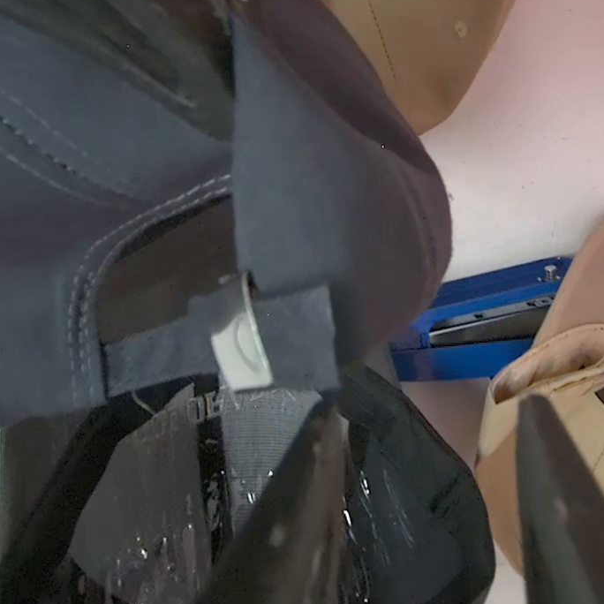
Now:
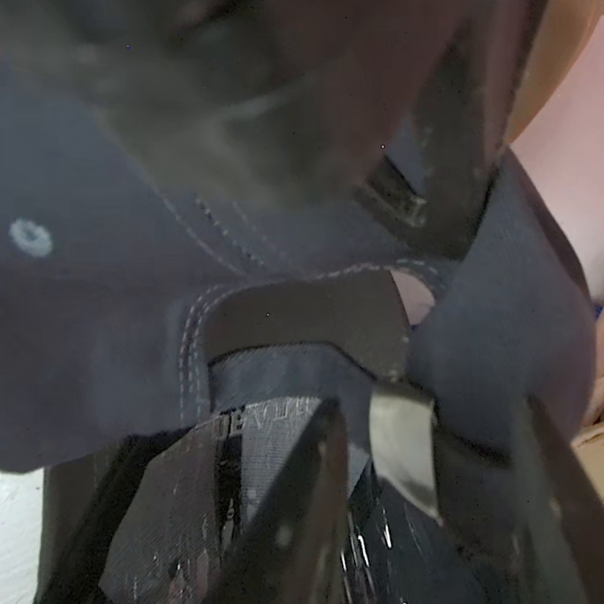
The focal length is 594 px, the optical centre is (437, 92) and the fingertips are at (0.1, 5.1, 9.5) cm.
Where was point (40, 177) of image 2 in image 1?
out of view
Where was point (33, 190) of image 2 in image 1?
out of view
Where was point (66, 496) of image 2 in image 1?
[19, 469]
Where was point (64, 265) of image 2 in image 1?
out of view
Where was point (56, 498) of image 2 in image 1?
[10, 471]
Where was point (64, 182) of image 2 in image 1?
out of view
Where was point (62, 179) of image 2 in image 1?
out of view
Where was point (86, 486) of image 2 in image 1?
[39, 459]
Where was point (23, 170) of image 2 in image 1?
out of view
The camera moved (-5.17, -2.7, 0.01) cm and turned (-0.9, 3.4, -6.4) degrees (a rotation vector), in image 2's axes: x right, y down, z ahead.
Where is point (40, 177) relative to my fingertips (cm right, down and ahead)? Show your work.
Same point in image 1: out of view, so can't triangulate
Depth ≈ 11.9 cm
Right of the camera = (x - centre x) · depth / focal length = (40 - 437) · 11.9 / 594 = -8.0 cm
Down from the camera = (y - centre y) · depth / focal length = (177 - 92) · 11.9 / 594 = 1.7 cm
Offset = (right, down, depth) - fingertips = (-8.0, 1.7, 11.9) - (0.1, 5.1, 9.5) = (-8.1, -3.4, 2.4) cm
Would the fingertips close on that exact spot? no
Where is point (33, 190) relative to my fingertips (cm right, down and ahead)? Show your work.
Same point in image 1: out of view, so can't triangulate
Depth ≈ 12.0 cm
Right of the camera ≈ -8.1 cm
Down from the camera ≈ 1.8 cm
Offset = (right, down, depth) - fingertips = (-8.1, 1.8, 12.0) - (0.1, 5.1, 9.5) = (-8.2, -3.3, 2.5) cm
Would the fingertips close on that exact spot? no
